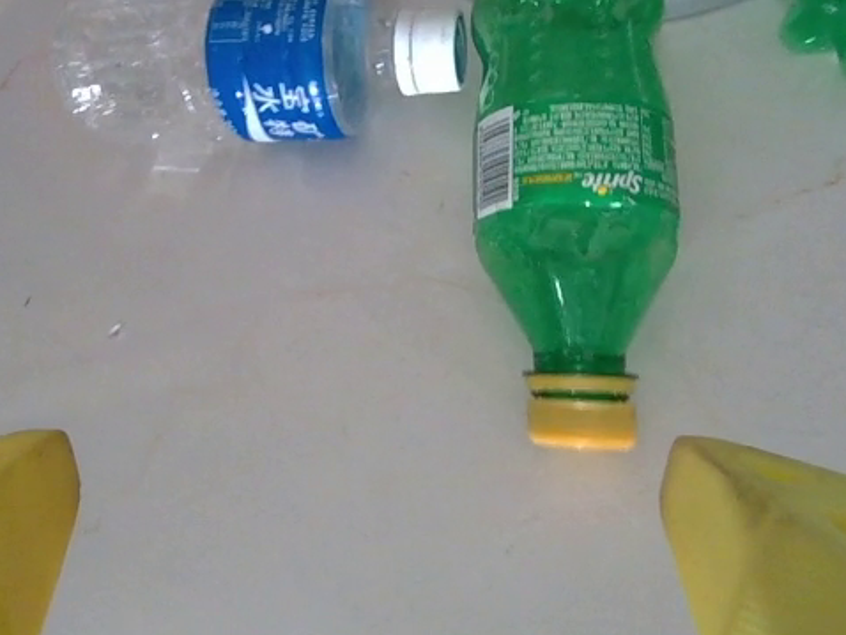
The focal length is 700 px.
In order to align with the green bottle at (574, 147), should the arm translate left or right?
right
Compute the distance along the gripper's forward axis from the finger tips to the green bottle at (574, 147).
11.0 cm
